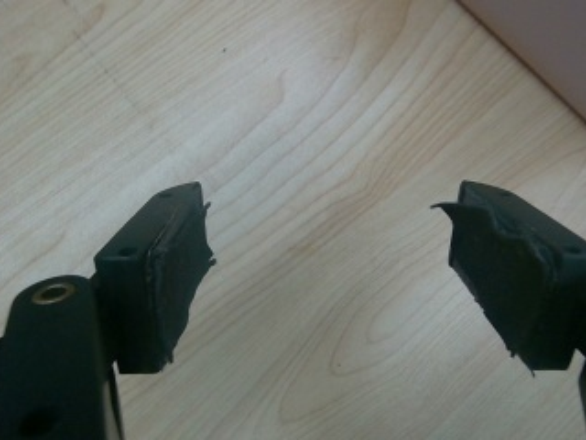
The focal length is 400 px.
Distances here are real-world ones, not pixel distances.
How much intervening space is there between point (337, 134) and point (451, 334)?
10.9 cm

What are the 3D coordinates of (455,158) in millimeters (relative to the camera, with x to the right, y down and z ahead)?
(81, -31, 196)

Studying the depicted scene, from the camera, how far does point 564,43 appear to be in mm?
177

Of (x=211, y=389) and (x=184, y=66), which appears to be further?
(x=184, y=66)

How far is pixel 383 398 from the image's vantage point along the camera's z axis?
173mm

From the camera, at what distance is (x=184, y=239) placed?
0.290 feet

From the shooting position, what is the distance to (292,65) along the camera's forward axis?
0.209m

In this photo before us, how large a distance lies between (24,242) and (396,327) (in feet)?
0.585

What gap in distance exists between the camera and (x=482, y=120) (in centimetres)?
20.1

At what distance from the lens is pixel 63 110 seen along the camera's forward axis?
20.4cm

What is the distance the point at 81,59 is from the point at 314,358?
19.2cm

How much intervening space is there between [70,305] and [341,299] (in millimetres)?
131

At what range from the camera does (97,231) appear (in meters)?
0.191

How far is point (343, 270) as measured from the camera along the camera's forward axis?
0.185 metres

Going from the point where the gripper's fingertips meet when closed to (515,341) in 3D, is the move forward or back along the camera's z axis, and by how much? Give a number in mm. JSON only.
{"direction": "back", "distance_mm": 26}

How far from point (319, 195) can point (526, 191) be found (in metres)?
0.102

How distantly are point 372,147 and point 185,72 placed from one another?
104 mm

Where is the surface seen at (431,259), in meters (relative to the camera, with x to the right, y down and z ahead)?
(0.065, 0.019, 0.186)

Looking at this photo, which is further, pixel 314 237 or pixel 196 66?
pixel 196 66

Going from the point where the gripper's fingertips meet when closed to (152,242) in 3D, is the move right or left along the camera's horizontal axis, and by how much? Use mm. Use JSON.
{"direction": "left", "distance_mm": 35}

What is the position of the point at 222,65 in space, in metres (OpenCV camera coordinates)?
(-0.037, -0.081, 0.209)

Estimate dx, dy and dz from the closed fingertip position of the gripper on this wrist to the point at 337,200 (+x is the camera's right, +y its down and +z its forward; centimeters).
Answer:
(1.4, -0.5, 8.5)

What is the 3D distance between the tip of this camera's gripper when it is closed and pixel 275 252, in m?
0.084

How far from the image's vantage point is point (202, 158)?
0.650 ft

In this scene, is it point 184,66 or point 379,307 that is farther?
point 184,66
